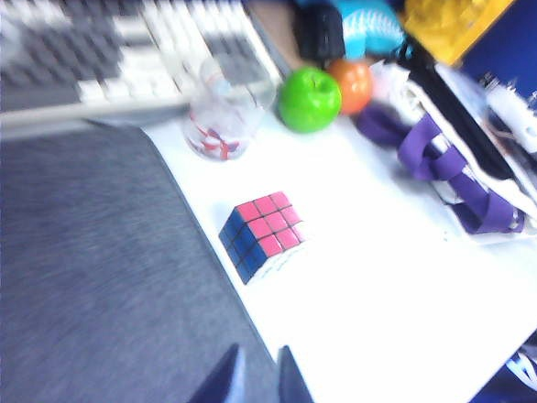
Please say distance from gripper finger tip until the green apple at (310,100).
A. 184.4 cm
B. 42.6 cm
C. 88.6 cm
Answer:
B. 42.6 cm
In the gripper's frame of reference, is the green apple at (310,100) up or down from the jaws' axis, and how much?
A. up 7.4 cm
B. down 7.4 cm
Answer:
B. down 7.4 cm
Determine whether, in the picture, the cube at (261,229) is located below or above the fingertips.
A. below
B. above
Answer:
B. above
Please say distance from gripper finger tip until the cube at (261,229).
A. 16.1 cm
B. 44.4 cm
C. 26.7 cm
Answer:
C. 26.7 cm
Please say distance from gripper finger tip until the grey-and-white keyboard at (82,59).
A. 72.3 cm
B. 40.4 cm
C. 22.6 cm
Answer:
B. 40.4 cm
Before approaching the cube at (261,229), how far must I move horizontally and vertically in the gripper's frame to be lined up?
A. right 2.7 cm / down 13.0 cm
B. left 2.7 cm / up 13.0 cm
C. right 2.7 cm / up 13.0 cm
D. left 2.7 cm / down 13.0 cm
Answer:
D. left 2.7 cm / down 13.0 cm
